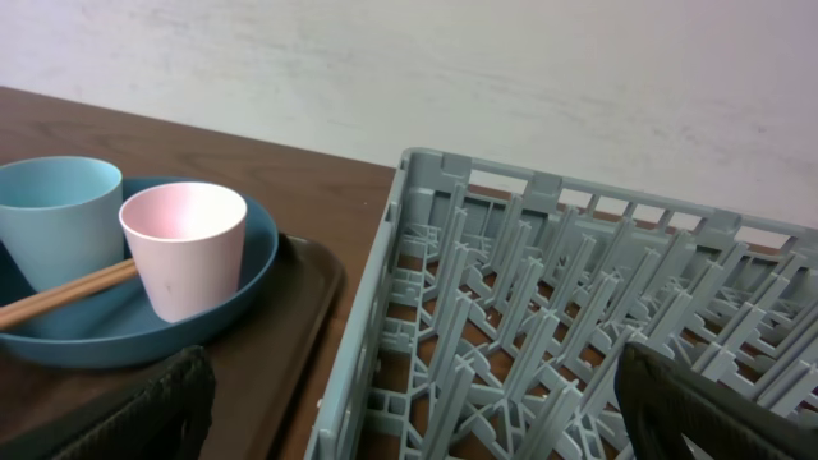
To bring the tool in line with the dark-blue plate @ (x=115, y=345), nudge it left.
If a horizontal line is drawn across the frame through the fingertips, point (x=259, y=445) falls below it.
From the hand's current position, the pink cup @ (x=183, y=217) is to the left.
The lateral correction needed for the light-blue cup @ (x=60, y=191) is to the left.
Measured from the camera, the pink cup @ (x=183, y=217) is 30.6 centimetres away.
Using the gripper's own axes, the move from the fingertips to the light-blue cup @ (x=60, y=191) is 25.3 centimetres left, 2.9 centimetres down and 21.1 centimetres forward.
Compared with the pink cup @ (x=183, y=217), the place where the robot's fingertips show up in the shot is lower.
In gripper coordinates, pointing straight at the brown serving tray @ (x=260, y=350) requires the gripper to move down.
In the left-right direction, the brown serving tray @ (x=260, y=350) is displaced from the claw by 10.4 centimetres left.
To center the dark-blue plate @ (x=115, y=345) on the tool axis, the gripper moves 16.4 centimetres left and 8.5 centimetres down.
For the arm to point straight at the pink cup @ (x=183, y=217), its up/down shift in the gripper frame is 4.9 centimetres down.
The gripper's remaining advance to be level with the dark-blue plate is 11.0 centimetres.
